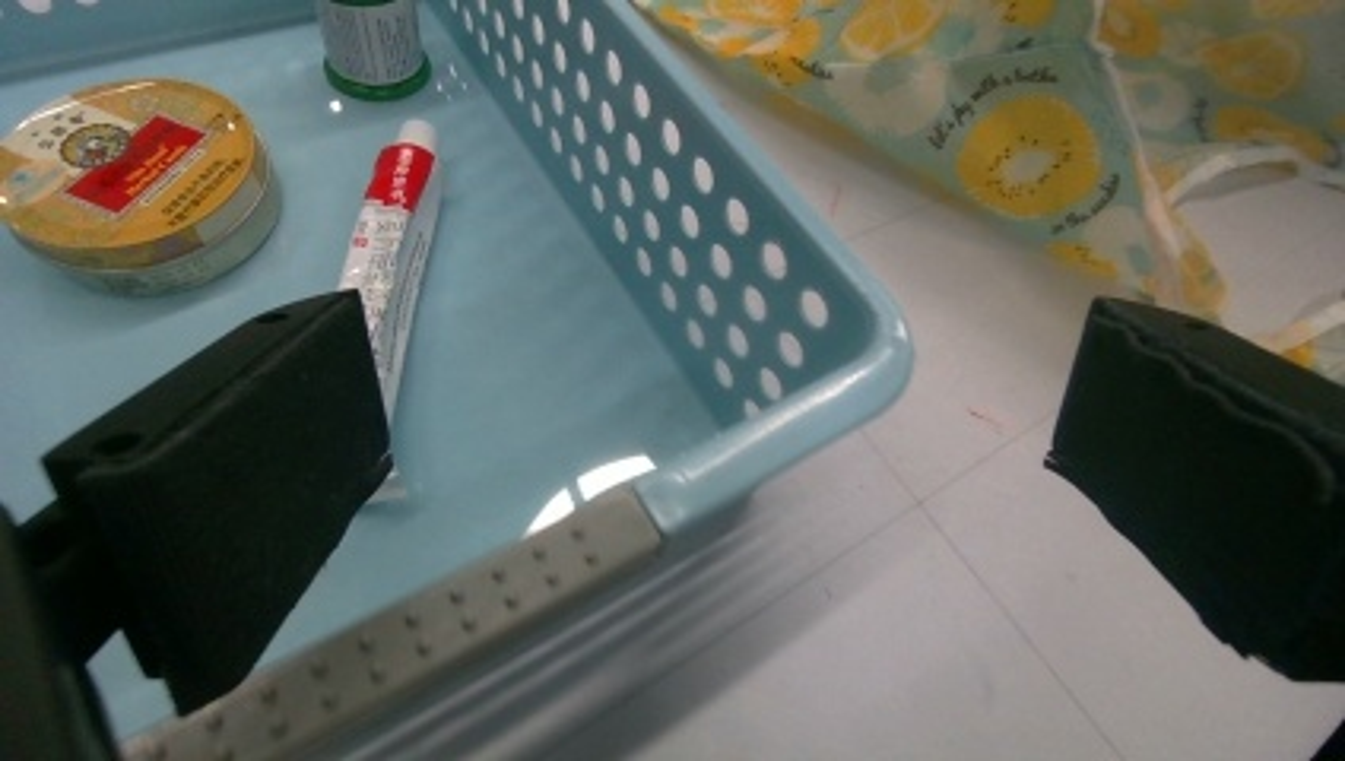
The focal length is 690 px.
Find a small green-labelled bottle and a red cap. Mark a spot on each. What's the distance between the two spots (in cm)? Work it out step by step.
Small green-labelled bottle: pixel (372, 49), depth: about 24.4 cm
Red cap: pixel (404, 169), depth: about 21.6 cm
Difference in the image plane: about 5.6 cm
Depth difference = 24.4 - 21.6 = 2.8 cm
Straight-line distance = sqrt(difference in the image plane^2 + depth difference^2) = sqrt(5.6^2 + 2.8^2) = 6.3 cm
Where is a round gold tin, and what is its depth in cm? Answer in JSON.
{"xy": [128, 179], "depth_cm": 19.9}
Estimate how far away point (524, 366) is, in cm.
21.1
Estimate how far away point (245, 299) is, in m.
0.210
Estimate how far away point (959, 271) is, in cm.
26.1
